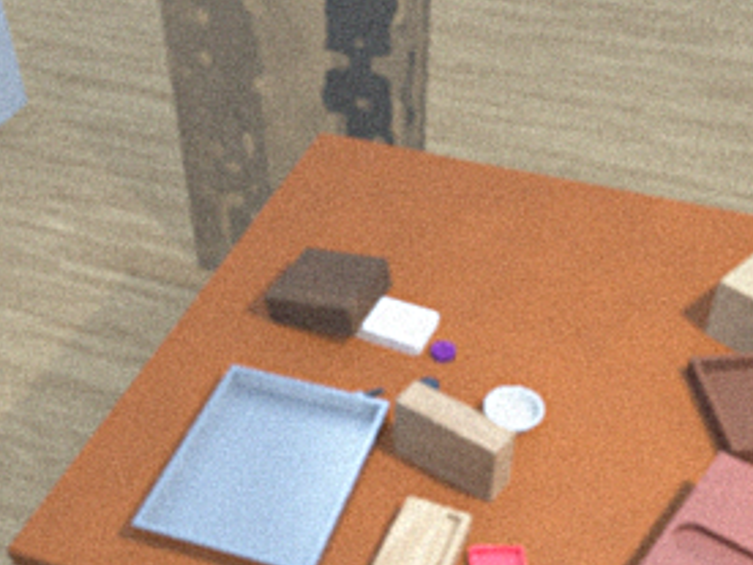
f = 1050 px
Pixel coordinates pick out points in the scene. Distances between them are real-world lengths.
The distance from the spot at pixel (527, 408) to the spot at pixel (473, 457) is 13.2 centimeters.
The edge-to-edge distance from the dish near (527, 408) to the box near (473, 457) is 4.2 centimeters.
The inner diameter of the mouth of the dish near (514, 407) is 5.1 centimeters.
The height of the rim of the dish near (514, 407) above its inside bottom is 1.5 centimeters.
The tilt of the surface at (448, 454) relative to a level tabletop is 90°.
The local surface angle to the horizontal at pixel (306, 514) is 0°.
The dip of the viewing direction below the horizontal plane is 39°.
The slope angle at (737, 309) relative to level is 89°.
